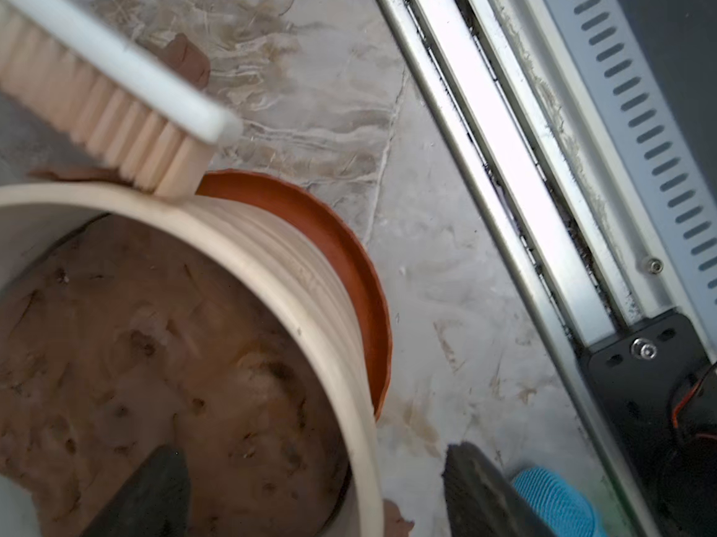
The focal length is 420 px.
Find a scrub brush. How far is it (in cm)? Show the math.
Location: (11, 25)
Edge pixels: (12, 96), (82, 8)
Apparent size = sqrt((82 - 12)^2 + (96 - 8)^2) = 112 px
Physical size: about 3.1 cm
Depth = focal length * physical size / apparent size = 420 * 3.1 / 112 = 11.6 cm
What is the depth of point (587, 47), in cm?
27.1
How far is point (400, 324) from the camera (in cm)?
29.0
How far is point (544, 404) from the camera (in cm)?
28.3
